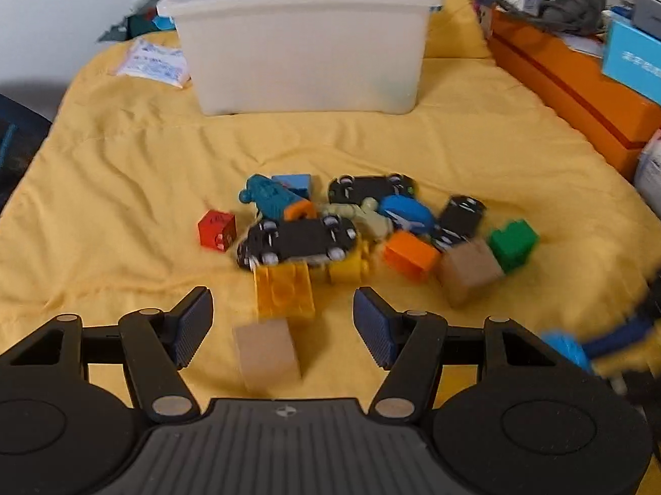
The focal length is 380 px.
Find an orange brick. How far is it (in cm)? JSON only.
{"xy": [409, 255], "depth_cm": 22.8}
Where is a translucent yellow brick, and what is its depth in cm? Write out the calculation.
Position in the image: (283, 285)
Edge pixels: (256, 295), (312, 290)
Span in the image = √((312 − 256)² + (295 − 290)²) = 56 px
Actual span ≈ 3.2 cm
Distance = focal length × actual span ÷ span in the image = 380 × 3.2 ÷ 56 = 21.7 cm
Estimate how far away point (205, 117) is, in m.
0.398
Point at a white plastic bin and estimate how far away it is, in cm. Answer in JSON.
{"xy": [303, 53], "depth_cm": 34.3}
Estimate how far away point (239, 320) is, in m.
0.222
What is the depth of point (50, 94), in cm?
82.0
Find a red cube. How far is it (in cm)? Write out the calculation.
Position in the image: (216, 230)
Edge pixels: (197, 228), (237, 234)
Span in the image = √((237 − 197)² + (234 − 228)²) = 40 px
Actual span ≈ 2.9 cm
Distance = focal length × actual span ÷ span in the image = 380 × 2.9 ÷ 40 = 27.6 cm
